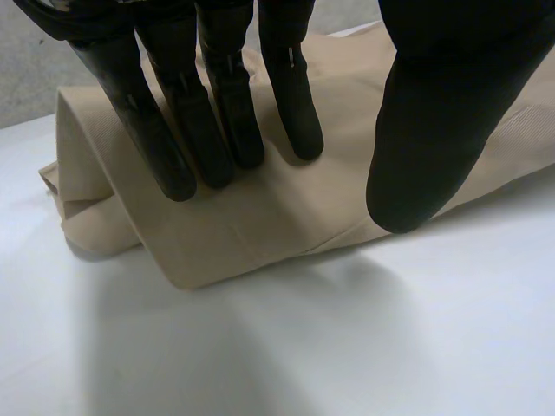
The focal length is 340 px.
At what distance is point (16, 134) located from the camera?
0.468 m

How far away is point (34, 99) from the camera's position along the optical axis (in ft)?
1.716

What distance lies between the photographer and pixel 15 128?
492mm

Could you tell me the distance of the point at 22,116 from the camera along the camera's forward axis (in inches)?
20.57

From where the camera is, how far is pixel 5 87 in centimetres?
50.0

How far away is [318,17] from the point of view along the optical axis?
2.437 ft

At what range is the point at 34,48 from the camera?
50.1 centimetres

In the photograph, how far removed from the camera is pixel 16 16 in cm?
47.9

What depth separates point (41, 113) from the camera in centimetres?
53.4
